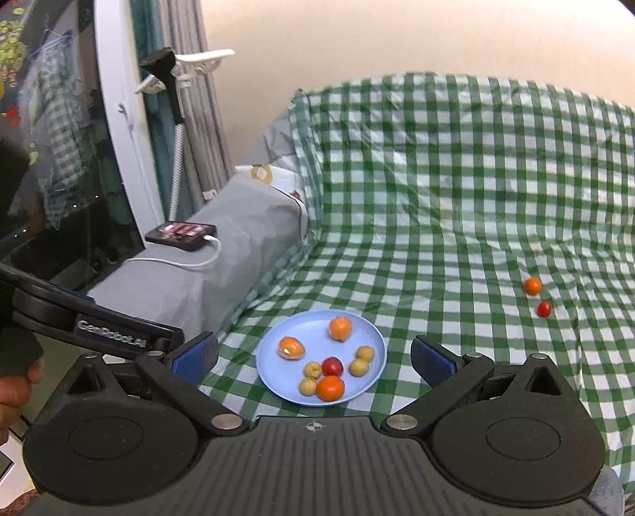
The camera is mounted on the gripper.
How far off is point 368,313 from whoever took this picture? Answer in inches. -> Somewhere near 20.7 in.
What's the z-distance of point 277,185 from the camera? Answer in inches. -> It's about 31.1 in away.
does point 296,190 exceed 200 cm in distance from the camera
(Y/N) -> N
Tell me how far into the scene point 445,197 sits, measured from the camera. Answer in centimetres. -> It's roughly 69.5 cm from the lens.
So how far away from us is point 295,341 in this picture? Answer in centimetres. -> The camera is 44.6 cm from point 295,341.
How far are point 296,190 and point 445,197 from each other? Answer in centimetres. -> Just about 38.6 cm.
